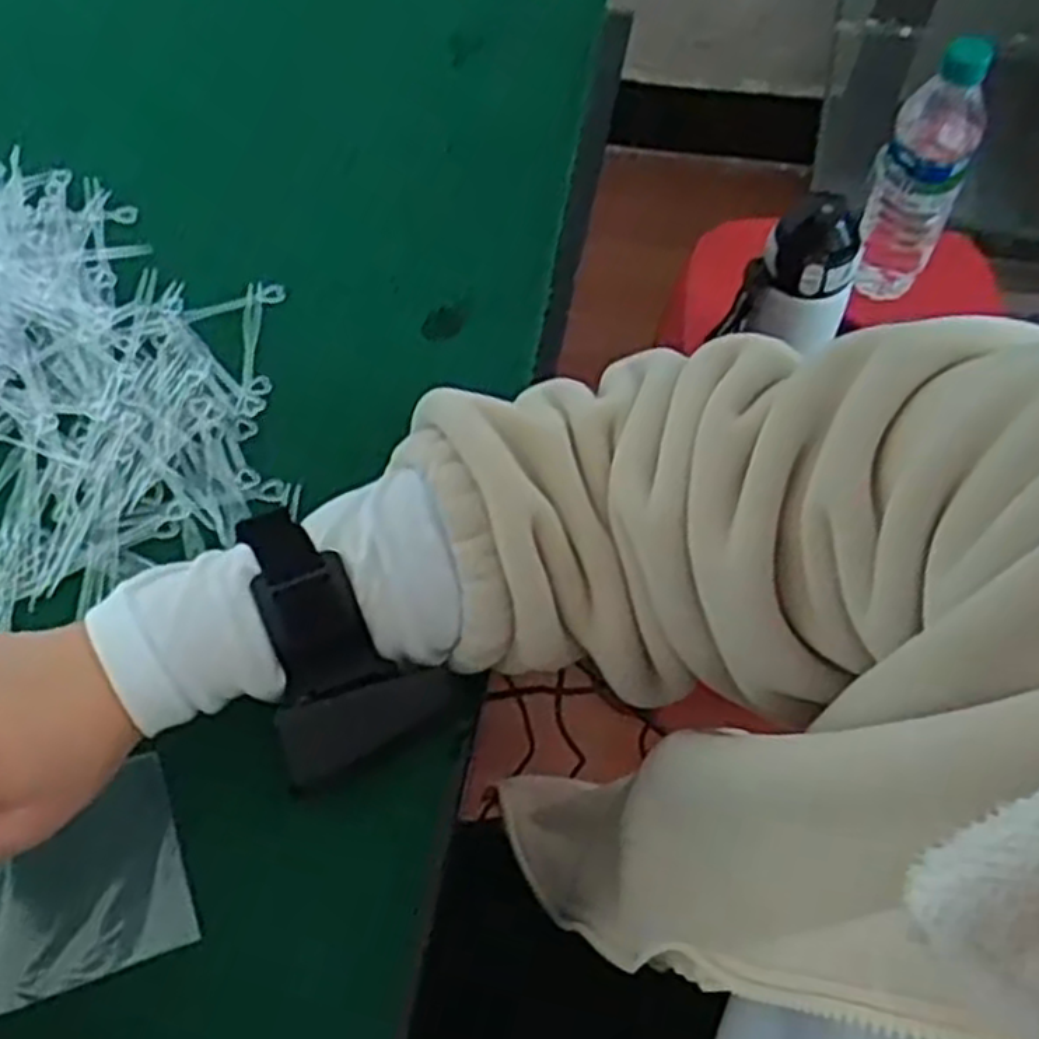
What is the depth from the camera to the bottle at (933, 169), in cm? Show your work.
Opposite edges: (980, 37), (864, 297)
Real size parallel to the image plane ≈ 23.5 cm
Size in the image = √((980 - 864)² + (297 - 37)²) = 285 px
Focal length ≈ 1030 px
Depth = focal length · real size / size in the image = 1030 · 23.5 / 285 = 84.9 cm
